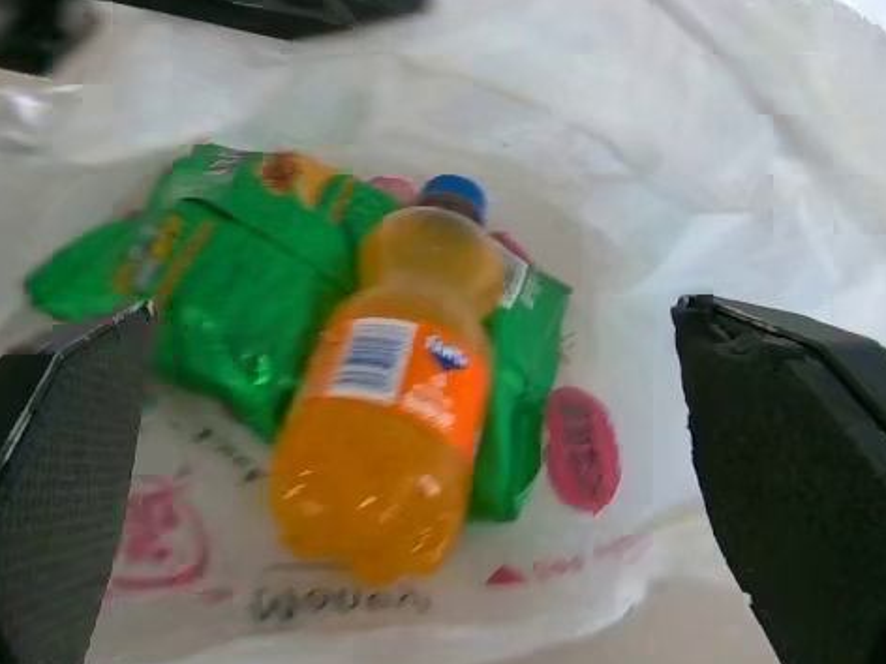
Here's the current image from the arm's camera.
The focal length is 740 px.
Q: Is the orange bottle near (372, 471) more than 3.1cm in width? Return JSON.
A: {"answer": true}
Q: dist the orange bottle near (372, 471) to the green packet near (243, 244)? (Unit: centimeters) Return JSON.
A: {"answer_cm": 10.5}
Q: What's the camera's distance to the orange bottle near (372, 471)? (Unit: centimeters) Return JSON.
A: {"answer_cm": 19.6}
